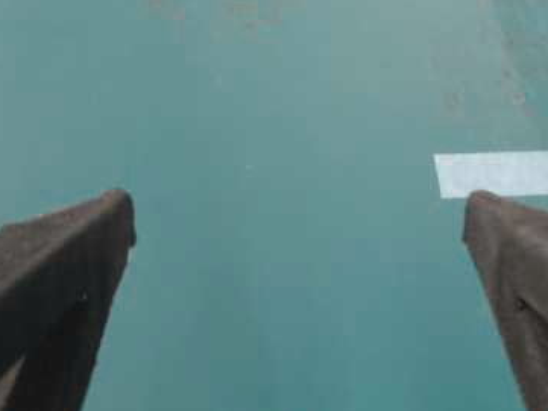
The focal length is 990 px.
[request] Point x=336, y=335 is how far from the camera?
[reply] ~283mm
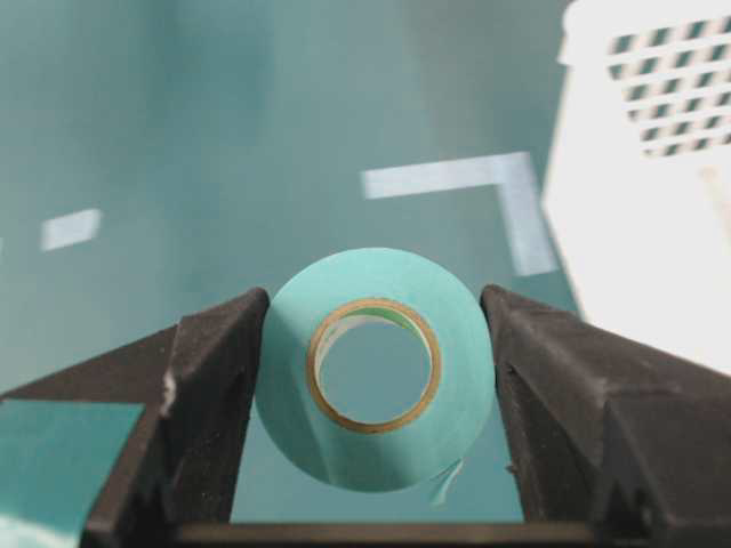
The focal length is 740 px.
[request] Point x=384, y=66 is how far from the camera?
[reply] ~424mm
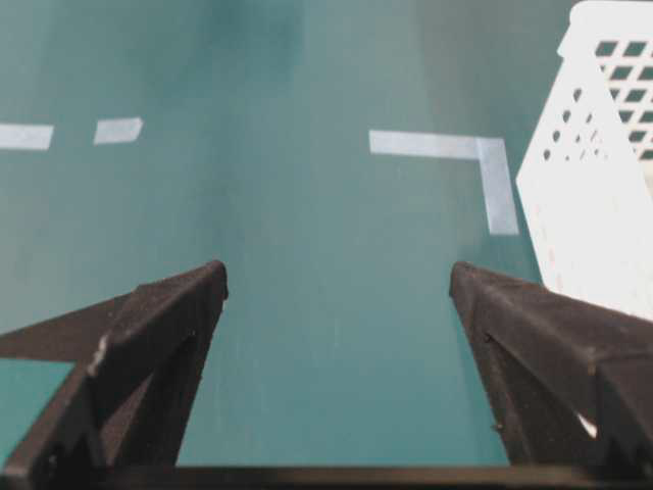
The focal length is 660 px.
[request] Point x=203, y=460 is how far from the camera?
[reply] ~310mm
